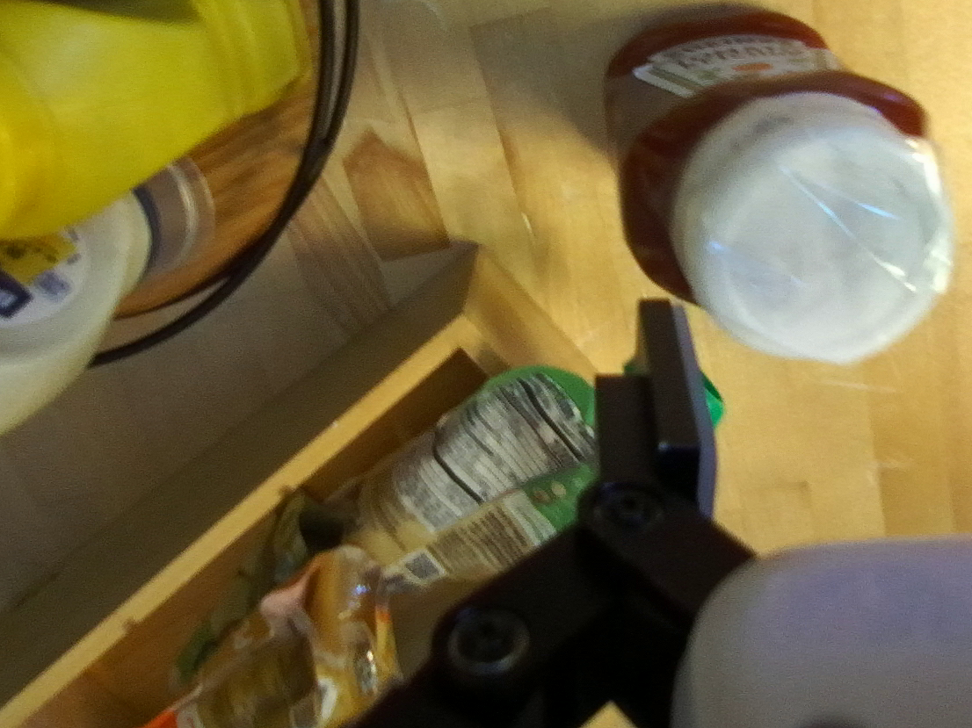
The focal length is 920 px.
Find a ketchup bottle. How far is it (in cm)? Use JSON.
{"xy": [786, 212], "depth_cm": 17.4}
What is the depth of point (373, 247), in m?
0.336
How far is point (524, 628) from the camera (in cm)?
9.6
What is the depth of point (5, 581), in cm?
39.1
